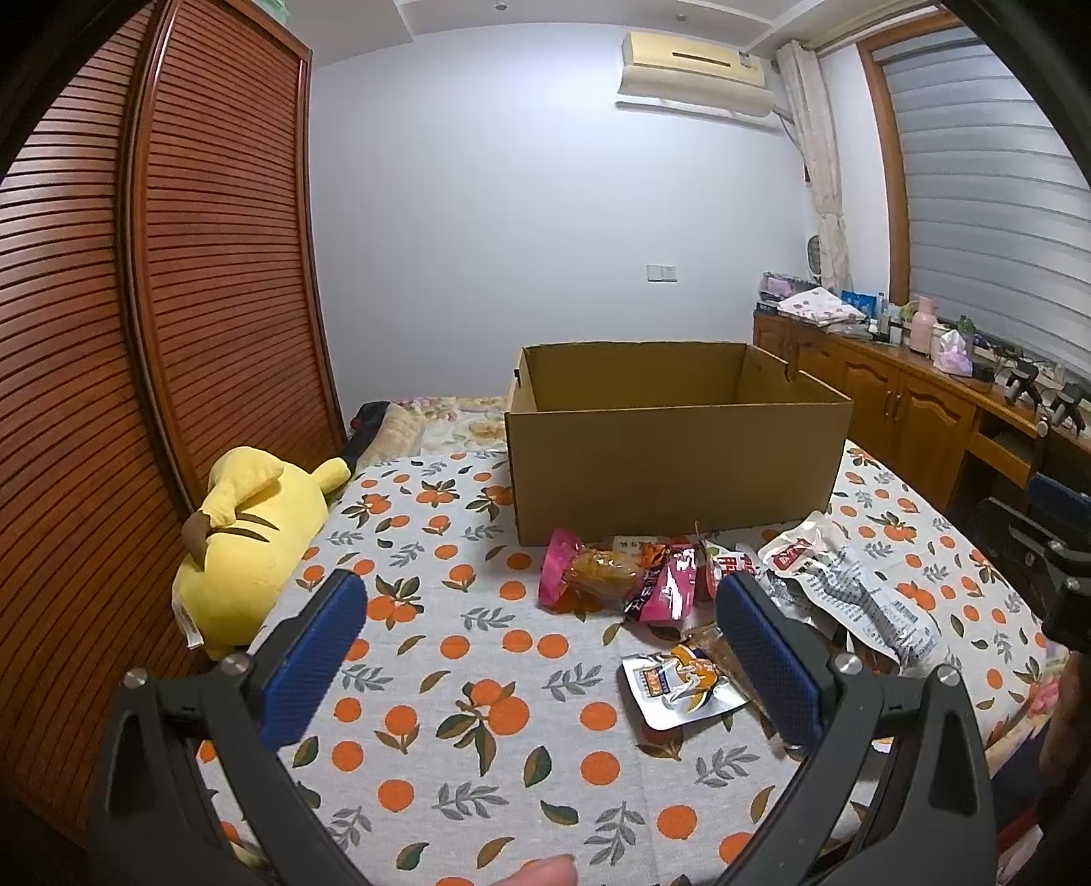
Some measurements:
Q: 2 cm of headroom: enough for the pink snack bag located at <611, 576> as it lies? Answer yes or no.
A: No.
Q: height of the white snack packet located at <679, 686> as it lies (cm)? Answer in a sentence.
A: The white snack packet located at <679, 686> stands 1.9 cm high.
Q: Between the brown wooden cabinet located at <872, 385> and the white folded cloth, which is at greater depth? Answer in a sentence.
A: Of the brown wooden cabinet located at <872, 385> and the white folded cloth, the one farther from the camera is the white folded cloth.
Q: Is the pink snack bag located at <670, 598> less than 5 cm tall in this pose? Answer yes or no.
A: Yes.
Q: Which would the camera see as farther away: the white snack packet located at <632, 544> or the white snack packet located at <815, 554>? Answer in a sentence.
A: Seen from the camera, of the white snack packet located at <632, 544> and the white snack packet located at <815, 554> the further one is the white snack packet located at <632, 544>.
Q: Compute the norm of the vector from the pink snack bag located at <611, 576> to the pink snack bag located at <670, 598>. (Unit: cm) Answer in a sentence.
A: The direct distance between the pink snack bag located at <611, 576> and the pink snack bag located at <670, 598> works out to 4.3 cm.
